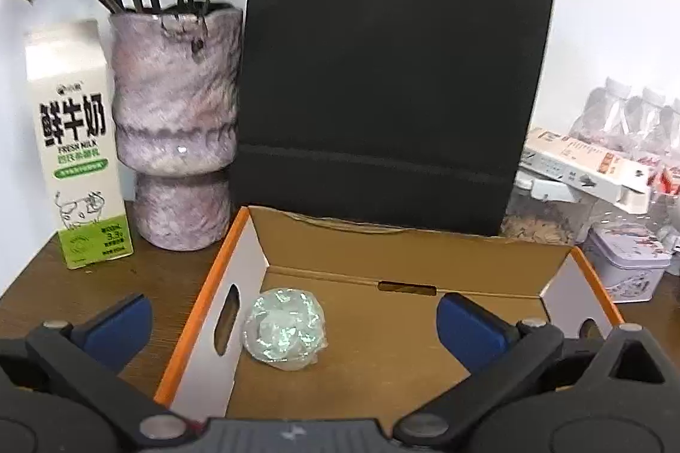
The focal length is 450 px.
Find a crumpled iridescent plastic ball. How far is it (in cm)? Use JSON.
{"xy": [285, 330], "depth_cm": 30.2}
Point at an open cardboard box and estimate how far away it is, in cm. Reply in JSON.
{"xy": [211, 303], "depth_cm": 29.8}
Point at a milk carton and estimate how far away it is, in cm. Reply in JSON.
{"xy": [79, 147], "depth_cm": 36.3}
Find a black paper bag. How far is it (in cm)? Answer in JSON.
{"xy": [393, 75], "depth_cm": 35.1}
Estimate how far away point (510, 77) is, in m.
0.33
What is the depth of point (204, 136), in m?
0.39
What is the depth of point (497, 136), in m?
0.35
